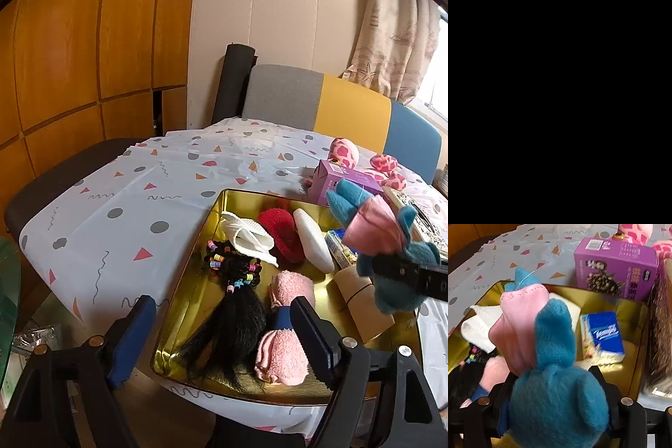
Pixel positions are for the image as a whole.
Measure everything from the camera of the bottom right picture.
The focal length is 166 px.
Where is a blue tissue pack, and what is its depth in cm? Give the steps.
Pixel: (603, 336)
Edges: (582, 342), (621, 335)
Size in pixels = √((621 − 582)² + (342 − 335)²) = 40 px
Actual size ≈ 5.3 cm
Distance from the camera = focal length × actual size / size in pixels = 166 × 5.3 / 40 = 22.0 cm
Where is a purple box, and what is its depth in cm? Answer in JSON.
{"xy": [615, 269], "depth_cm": 20.5}
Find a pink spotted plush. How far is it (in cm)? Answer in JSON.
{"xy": [636, 226], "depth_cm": 23.7}
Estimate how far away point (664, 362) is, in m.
0.130
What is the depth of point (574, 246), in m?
0.408
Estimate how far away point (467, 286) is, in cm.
43.0
